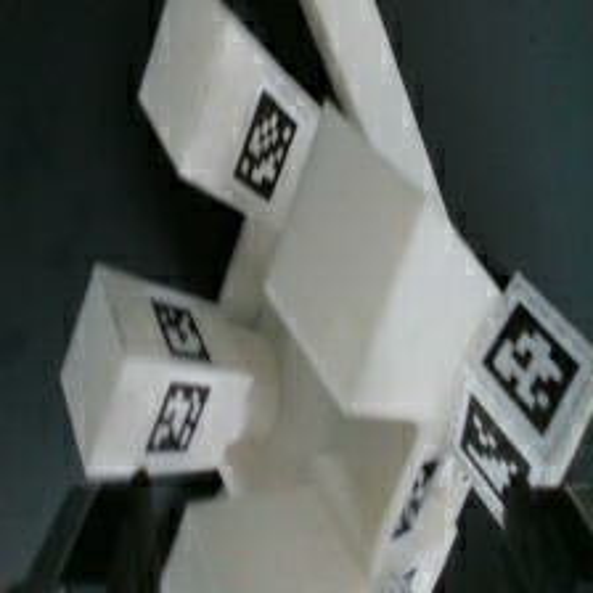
Query: Report the depth value at the surface at (477, 544). Use cm. Leave out the unit.
Result: 29.4
Query: Report the depth value at the surface at (525, 239). Use cm. Leave out the unit.
Result: 25.0
Query: Report the depth value at the surface at (189, 350). Use cm. Leave out the unit.
Result: 15.5
Query: Report the depth value at the surface at (295, 104). Use cm. Leave out the unit.
Result: 14.4
Query: Report the depth value at the surface at (146, 377). Use cm. Leave out the unit.
Result: 13.7
Query: Report the depth value at the surface at (393, 223). Use cm. Leave out the unit.
Result: 8.4
Query: how far is it the surface at (393, 223) to the surface at (525, 239)
Use cm. Leave out the unit.
Result: 20.2
Query: Work out how far the surface at (62, 361) is from the camera's viewpoint. Use cm. Leave out the unit.
Result: 20.3
